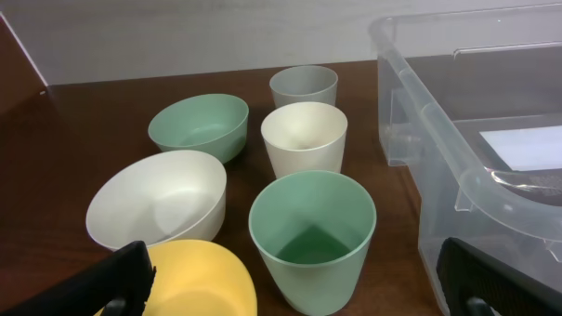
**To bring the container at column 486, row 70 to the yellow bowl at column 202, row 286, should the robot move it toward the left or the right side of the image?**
left

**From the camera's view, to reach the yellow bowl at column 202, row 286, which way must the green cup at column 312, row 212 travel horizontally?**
left

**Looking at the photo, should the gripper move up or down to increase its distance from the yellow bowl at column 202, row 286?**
up

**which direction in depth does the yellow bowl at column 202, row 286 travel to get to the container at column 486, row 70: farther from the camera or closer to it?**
farther

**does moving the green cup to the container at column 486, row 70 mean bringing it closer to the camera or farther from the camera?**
farther

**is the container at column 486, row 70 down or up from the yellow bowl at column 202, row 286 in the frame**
up

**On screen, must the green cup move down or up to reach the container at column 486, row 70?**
up

